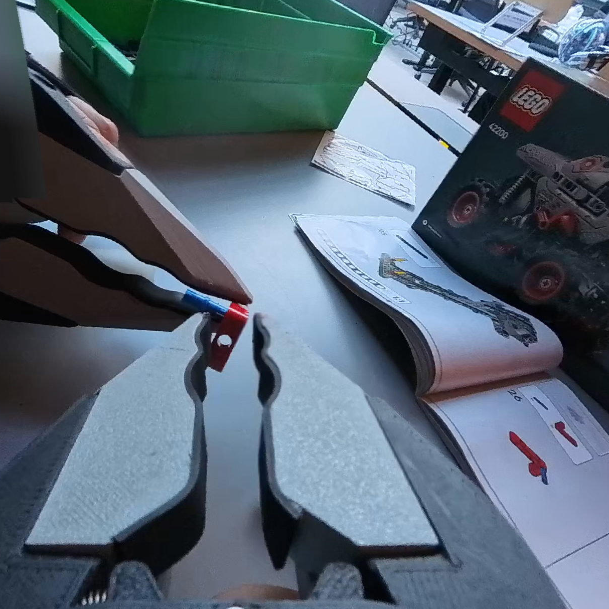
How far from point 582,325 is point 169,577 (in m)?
0.321

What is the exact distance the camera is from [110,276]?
0.502 ft

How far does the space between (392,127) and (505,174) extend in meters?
0.309

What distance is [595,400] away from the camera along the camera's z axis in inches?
12.84

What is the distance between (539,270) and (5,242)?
1.147 feet

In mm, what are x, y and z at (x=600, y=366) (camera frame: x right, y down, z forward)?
(202, 47, 321)

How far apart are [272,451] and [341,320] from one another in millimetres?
209

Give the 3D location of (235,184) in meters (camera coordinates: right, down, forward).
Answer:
(-0.064, -0.103, 0.364)

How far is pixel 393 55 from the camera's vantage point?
15.628 ft

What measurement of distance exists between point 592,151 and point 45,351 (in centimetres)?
35.7

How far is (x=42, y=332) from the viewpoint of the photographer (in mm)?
186

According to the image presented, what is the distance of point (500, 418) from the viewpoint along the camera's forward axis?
0.263m

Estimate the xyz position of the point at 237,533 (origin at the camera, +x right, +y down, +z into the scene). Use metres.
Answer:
(-0.028, 0.096, 0.156)

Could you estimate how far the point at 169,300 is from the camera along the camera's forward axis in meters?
0.151

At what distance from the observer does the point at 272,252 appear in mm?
312

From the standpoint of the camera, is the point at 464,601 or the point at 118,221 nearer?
the point at 464,601

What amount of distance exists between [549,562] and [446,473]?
18.3 centimetres

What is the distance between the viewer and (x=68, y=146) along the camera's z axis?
0.130 meters

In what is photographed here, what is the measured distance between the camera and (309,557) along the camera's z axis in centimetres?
6.7
